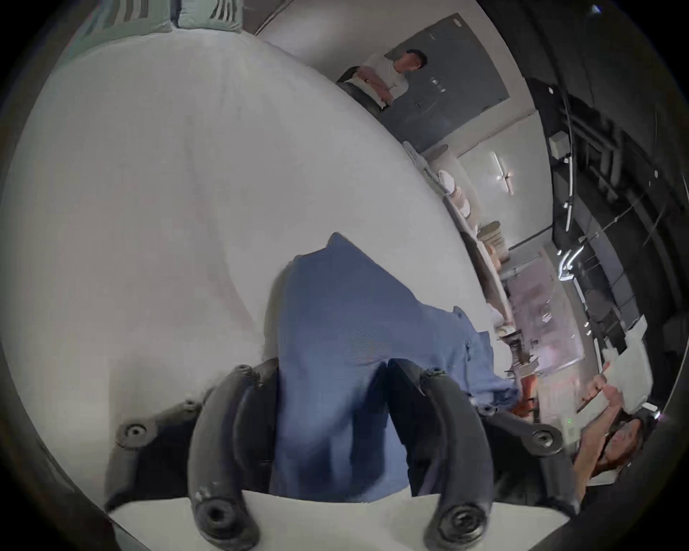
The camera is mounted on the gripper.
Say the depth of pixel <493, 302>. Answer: It's about 68.0 inches away.
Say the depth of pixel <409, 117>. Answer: It's about 82.4 inches away.
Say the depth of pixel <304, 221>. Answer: It's about 6.1 inches away.
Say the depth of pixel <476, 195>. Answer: It's about 114.9 inches away.
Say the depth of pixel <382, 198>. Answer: It's about 12.1 inches away.
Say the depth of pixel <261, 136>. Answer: It's about 6.4 inches away.
